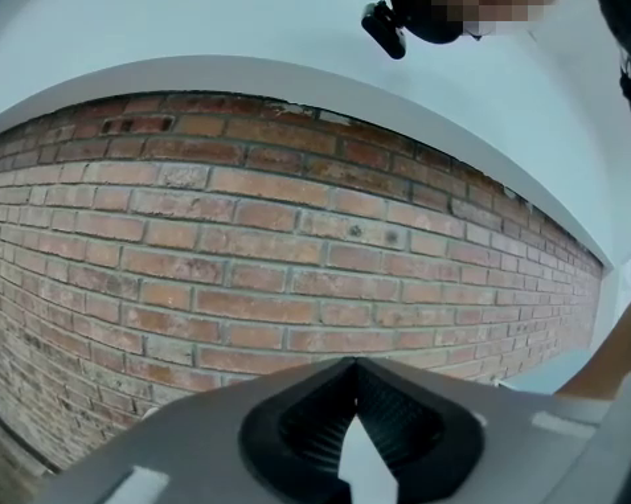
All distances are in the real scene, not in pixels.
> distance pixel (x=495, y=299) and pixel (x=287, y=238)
Approximately 52.0 cm
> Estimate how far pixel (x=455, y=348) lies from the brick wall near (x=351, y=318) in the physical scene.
Approximately 28.1 cm
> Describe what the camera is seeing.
A wide-angle view shows a wall of reddish-brown bricks with pale mortar, bordered above by a smooth, light surface. Black gripper fingers are at the bottom in front of a grey surface, and dark objects show at the top right. Part of something brown is visible at the right edge.
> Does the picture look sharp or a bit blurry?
It looks a bit blurry, with soft edges on many of the objects.
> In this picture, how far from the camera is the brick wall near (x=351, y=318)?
Approximately 32.5 cm
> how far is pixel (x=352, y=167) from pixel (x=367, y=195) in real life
Approximately 5.4 cm
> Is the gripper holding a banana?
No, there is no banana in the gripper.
